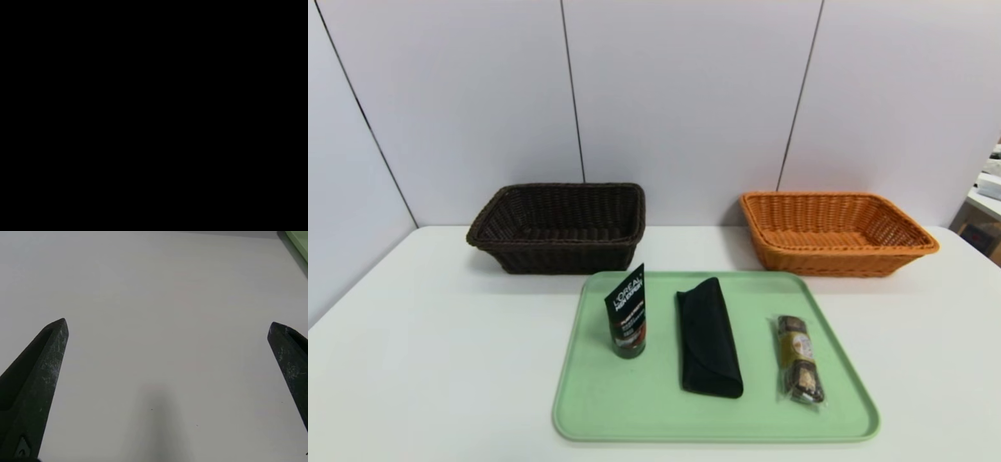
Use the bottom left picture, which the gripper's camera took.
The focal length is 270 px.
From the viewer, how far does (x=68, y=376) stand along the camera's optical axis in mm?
211

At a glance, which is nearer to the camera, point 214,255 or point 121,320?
point 121,320

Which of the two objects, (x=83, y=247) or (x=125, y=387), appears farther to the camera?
(x=83, y=247)

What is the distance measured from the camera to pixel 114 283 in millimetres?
299

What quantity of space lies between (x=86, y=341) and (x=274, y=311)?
19.3cm

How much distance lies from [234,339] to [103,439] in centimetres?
14.7

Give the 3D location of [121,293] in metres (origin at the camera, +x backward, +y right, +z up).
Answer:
(-0.288, -0.035, 0.057)

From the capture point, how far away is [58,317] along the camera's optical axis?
25.5cm

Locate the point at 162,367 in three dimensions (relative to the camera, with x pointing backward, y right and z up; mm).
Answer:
(-223, 6, -17)

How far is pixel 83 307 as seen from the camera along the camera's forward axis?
26.8 centimetres

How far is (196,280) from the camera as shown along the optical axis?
0.32 meters

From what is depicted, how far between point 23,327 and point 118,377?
0.343 feet

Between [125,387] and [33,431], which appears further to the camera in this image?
[125,387]

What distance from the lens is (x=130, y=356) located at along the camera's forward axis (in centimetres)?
22.9

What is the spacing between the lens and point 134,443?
0.18m

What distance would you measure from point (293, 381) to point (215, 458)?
0.09m

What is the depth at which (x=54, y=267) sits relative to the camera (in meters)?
0.31

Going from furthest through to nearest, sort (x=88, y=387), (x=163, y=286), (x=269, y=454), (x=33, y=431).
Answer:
(x=163, y=286) > (x=88, y=387) > (x=269, y=454) > (x=33, y=431)

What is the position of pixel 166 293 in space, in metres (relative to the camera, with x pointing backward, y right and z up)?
(-0.294, 0.013, 0.058)

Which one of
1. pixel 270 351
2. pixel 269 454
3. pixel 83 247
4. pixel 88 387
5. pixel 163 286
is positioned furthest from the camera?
pixel 83 247

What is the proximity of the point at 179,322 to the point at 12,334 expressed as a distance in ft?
0.50

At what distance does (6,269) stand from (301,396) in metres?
0.32

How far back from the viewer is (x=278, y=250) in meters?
0.38
